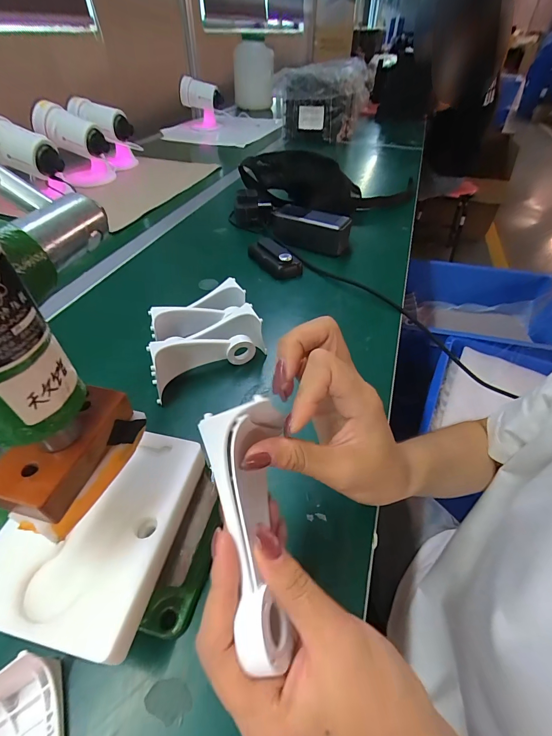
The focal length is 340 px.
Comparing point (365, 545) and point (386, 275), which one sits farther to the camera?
point (386, 275)

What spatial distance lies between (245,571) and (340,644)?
2.06 inches

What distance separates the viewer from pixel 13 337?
0.120 m

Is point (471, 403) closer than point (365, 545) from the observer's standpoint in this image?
No

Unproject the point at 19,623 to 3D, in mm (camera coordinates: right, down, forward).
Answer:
(-139, 138, 182)

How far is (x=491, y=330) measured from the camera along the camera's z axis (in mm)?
1181

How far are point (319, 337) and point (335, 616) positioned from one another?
0.456 ft

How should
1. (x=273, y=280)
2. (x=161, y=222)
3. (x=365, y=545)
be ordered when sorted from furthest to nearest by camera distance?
(x=161, y=222) → (x=273, y=280) → (x=365, y=545)

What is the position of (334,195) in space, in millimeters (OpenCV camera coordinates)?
(114, -334, 650)

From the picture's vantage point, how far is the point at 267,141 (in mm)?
1146

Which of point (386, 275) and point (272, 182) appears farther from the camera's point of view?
point (272, 182)

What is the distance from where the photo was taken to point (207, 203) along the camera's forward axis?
74.5 centimetres

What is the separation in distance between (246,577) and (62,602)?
115mm

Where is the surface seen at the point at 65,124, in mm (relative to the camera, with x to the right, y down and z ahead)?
(-487, -562, 776)

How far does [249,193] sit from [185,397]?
0.470m

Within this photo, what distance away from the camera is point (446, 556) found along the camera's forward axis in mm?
383

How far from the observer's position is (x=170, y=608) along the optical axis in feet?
0.741

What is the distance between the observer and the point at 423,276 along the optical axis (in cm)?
114.2

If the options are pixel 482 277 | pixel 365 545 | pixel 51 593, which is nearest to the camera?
pixel 51 593

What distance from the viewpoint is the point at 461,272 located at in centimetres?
113.8

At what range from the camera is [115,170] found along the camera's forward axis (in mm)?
880

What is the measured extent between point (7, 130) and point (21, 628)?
850 mm

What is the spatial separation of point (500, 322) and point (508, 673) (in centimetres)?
119.4
